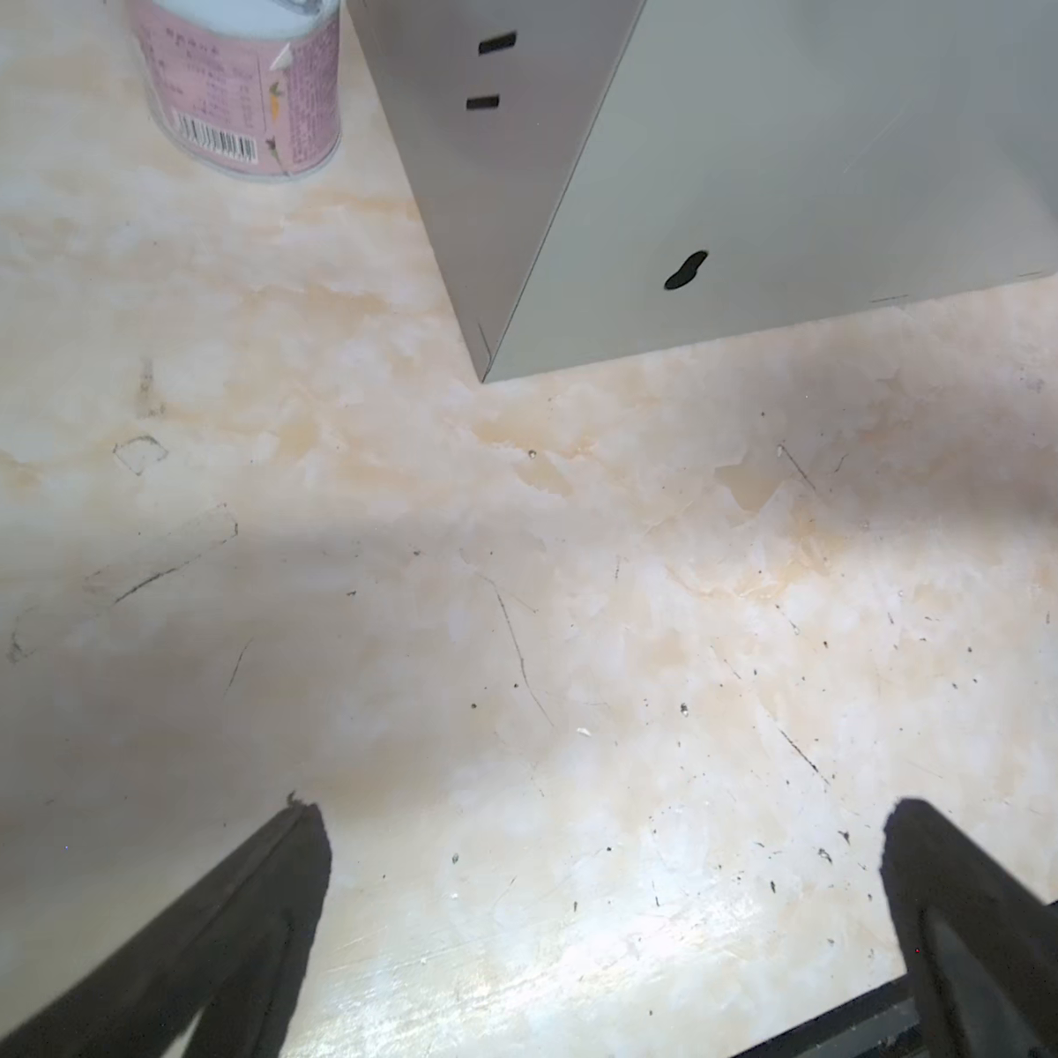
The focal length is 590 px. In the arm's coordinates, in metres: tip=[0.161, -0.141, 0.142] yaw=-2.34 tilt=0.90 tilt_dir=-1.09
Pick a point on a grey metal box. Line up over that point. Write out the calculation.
Grey metal box: pixel (881, 152)
Going straight down, the gripper lands at: (453, 793)
Offset right in the image ≈ 0.120 m
Offset up in the image ≈ 0.207 m
Image right, in the arm's axes = (cos(yaw), sin(yaw)) = (cos(-2.34), sin(-2.34)) = (-0.696, -0.718)
Image up, in the arm's axes = (-sin(yaw), cos(yaw)) = (0.718, -0.696)
Move = offset right * image right + offset up * image up = 0.120 * (-0.696, -0.718) + 0.207 * (0.718, -0.696) = (0.065, -0.230) m
Target = tip + move = (0.161, -0.141) + (0.065, -0.230) = (0.226, -0.371) m
Distance to move = sqrt(0.065^2 + (-0.230)^2) = 0.239 m
Lined up before moving (within 0.02 m)? 0.239 >= 0.02, so no
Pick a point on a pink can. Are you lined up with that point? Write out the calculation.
Pink can: pixel (240, 60)
Going straight down, the gripper lands at: (453, 793)
Offset right in the image ≈ -0.103 m
Offset up in the image ≈ 0.229 m
Image right, in the arm's axes = (cos(yaw), sin(yaw)) = (cos(-2.34), sin(-2.34)) = (-0.696, -0.718)
Image up, in the arm's axes = (-sin(yaw), cos(yaw)) = (0.718, -0.696)
Move = offset right * image right + offset up * image up = -0.103 * (-0.696, -0.718) + 0.229 * (0.718, -0.696) = (0.236, -0.085) m
Target = tip + move = (0.161, -0.141) + (0.236, -0.085) = (0.397, -0.226) m
Distance to move = sqrt(0.236^2 + (-0.085)^2) = 0.251 m
Lined up (within 0.02 m)? 0.251 >= 0.02, so no
